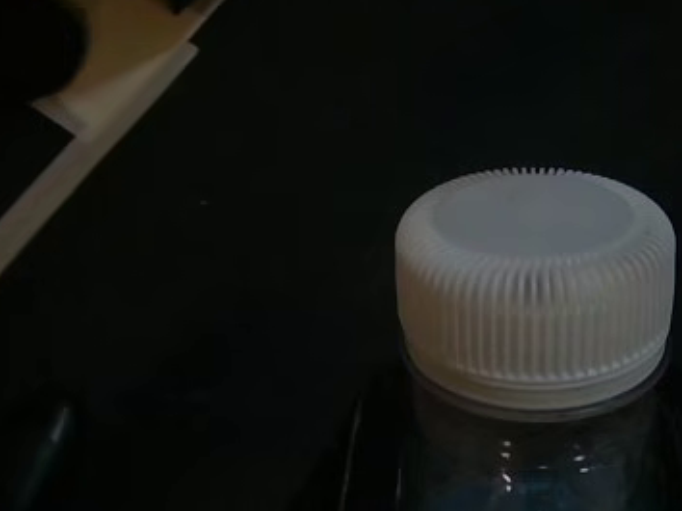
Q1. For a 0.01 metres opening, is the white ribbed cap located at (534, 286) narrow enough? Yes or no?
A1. no

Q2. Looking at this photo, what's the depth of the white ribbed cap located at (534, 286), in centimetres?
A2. 6.8

